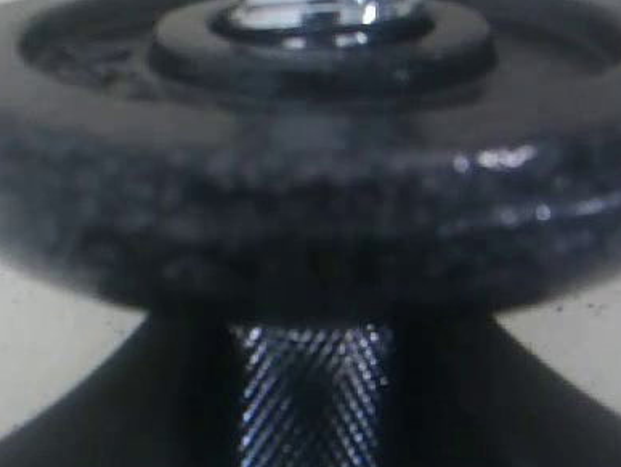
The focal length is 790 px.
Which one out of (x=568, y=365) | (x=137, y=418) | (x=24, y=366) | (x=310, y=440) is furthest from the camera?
(x=24, y=366)

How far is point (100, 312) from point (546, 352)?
8.7cm

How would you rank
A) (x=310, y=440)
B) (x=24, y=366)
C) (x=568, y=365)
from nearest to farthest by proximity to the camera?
(x=310, y=440) < (x=568, y=365) < (x=24, y=366)

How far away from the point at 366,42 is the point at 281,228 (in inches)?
1.35

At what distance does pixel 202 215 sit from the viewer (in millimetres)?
73

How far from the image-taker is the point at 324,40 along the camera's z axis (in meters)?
0.095

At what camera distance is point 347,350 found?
0.096 m

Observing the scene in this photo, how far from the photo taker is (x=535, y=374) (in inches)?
3.46

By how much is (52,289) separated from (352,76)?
0.316 feet

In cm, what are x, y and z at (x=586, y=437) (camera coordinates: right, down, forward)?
(2.5, 1.8, 7.4)

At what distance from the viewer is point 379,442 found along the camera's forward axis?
10.2 centimetres

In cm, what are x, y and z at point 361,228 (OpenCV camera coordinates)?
(0.5, 0.0, 7.2)

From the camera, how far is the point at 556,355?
5.66 inches

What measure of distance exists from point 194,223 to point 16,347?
4.37 inches

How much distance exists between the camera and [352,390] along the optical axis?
98mm

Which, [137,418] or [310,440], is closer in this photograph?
[137,418]

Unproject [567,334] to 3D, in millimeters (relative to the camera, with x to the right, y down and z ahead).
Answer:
(45, 18, 142)

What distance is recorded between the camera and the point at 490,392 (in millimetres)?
83

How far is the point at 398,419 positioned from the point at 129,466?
0.043m

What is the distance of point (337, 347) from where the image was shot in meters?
0.096

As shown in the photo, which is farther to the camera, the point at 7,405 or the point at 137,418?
the point at 7,405

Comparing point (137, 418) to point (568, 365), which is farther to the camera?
point (568, 365)
